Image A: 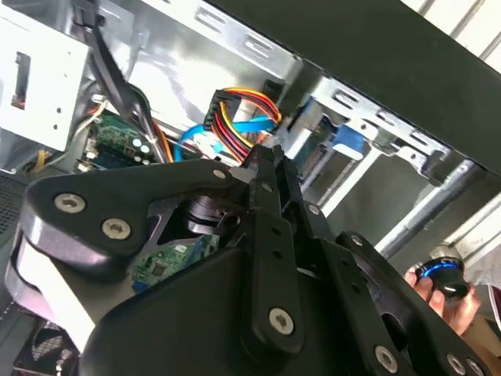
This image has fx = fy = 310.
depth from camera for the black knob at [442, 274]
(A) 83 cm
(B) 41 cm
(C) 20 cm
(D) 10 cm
B

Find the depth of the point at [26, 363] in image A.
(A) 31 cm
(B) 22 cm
A

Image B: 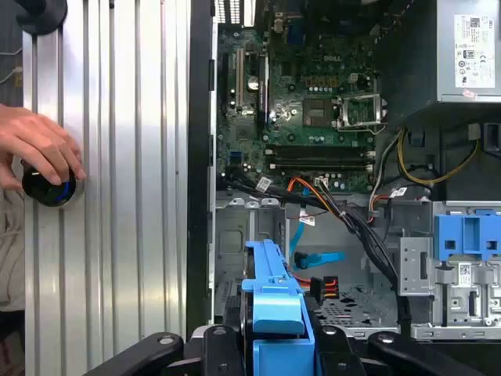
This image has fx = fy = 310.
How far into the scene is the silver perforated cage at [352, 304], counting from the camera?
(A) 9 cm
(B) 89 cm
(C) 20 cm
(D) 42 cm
D

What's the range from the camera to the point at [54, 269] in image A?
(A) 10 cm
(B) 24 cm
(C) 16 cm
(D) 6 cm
D

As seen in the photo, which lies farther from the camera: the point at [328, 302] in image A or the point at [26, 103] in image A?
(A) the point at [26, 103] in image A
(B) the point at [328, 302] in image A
A

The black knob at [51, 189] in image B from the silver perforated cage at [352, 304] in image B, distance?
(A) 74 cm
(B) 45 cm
B

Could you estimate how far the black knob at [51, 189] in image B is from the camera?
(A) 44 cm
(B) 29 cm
A

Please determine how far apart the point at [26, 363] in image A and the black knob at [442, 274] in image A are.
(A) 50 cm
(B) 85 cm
A

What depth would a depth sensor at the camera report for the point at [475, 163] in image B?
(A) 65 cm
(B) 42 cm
B

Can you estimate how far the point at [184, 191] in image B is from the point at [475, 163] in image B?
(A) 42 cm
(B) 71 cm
A

